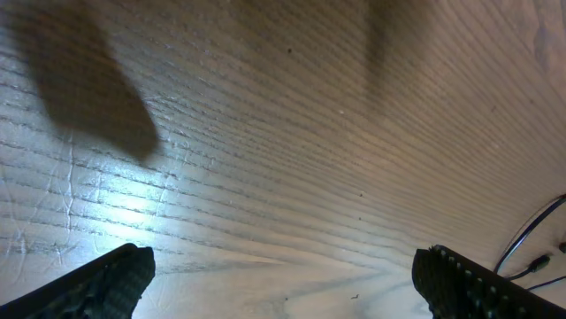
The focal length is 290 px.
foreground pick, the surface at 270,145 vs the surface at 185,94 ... The surface at 185,94.
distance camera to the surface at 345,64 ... 126 mm.
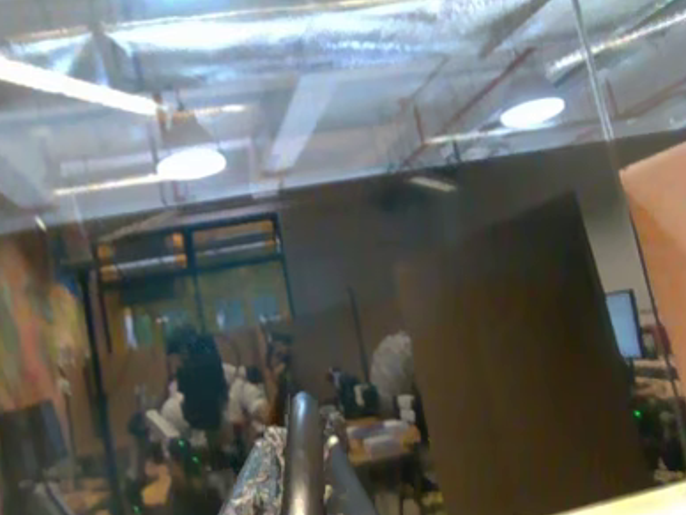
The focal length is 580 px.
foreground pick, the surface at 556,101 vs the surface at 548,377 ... The surface at 548,377.
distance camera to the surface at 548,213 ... 824 mm.
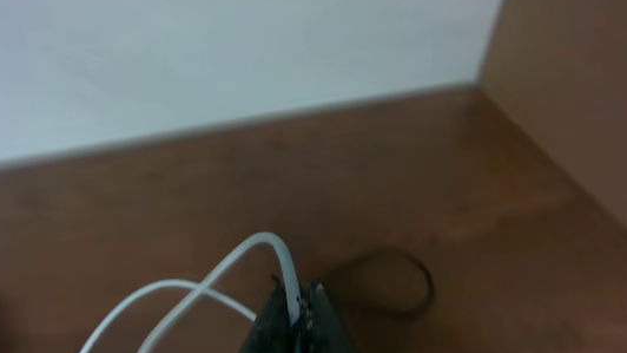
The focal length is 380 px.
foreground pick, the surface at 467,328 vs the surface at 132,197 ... The surface at 467,328.
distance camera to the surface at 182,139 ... 734 mm.
